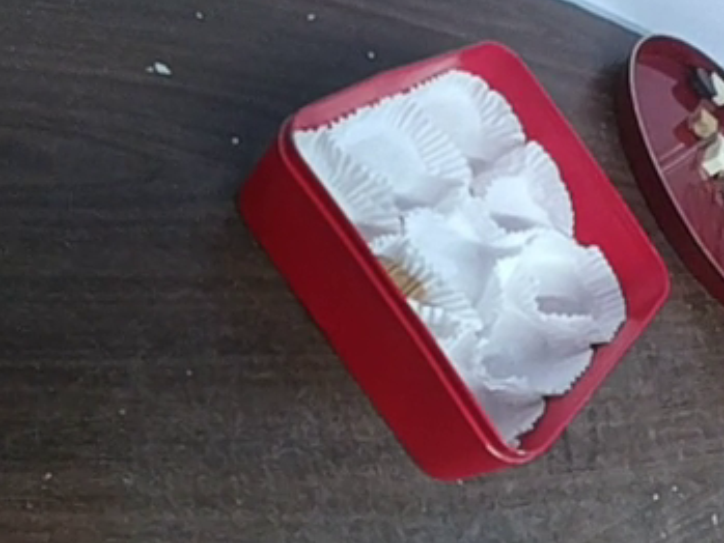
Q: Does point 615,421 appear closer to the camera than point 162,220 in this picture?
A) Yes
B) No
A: B) No
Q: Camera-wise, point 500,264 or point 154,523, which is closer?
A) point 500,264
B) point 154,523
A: B) point 154,523
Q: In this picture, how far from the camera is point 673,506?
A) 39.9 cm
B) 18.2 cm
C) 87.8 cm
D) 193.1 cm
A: A) 39.9 cm
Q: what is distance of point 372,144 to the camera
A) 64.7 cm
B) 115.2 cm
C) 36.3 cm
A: C) 36.3 cm
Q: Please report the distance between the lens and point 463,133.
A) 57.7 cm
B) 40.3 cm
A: B) 40.3 cm
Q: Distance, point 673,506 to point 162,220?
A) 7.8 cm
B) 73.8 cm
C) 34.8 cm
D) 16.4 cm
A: C) 34.8 cm
